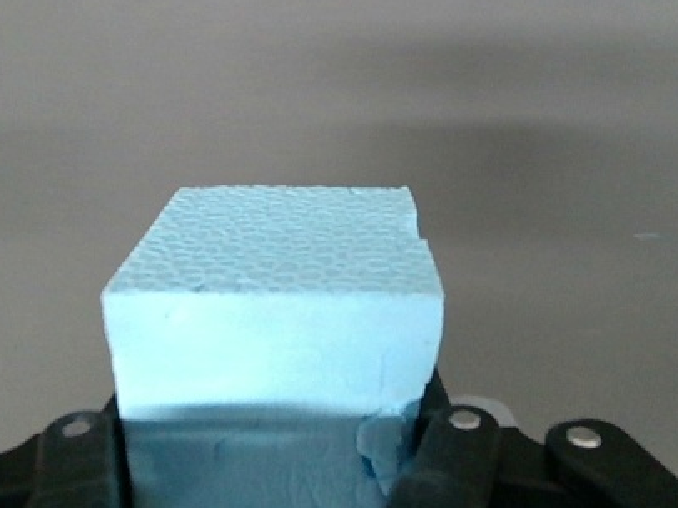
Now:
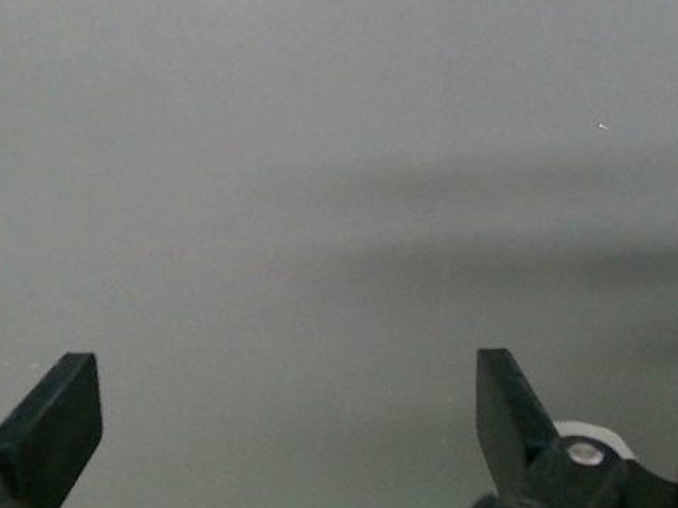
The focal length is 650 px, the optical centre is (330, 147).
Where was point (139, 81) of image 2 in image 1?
[30, 138]
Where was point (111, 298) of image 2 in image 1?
[2, 387]
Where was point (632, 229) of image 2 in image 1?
[655, 362]
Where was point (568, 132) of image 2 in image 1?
[589, 243]
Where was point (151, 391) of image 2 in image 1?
hidden
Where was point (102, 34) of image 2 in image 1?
out of view
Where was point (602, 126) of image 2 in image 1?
[634, 238]
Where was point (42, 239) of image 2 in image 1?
out of view
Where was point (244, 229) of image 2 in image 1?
hidden
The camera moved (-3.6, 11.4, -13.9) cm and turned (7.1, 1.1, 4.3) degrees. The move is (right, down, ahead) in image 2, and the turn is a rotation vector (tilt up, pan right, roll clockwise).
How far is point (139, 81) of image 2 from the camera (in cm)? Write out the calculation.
In image 1: (30, 138)
Lens distortion: small
With the camera's turn undone = (30, 138) rotated by (-7.1, -1.1, -4.3) degrees = (15, 243)
Disparity in y = 243 - 81 = 162 px
Pixels from centre = 243 - 147 = 96 px
Depth = (focal length * move down - pixels from centre * move ahead) / disparity = (650 * 11.4 - 96 * (-13.9)) / 162 = (7410 - (-1334.4)) / 162 = 8744.4 / 162 = 54.0 cm
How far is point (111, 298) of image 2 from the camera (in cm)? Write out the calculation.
In image 1: (2, 387)
Lens distortion: small
With the camera's turn undone = (2, 387) rotated by (-7.1, -1.1, -4.3) degrees = (-10, 513)
Disparity in y = 513 - 298 = 215 px
Pixels from centre = 513 - 147 = 366 px
Depth = (focal length * move down - pixels from centre * move ahead) / disparity = (650 * 11.4 - 366 * (-13.9)) / 215 = (7410 - (-5087.4)) / 215 = 12497.4 / 215 = 58.1 cm
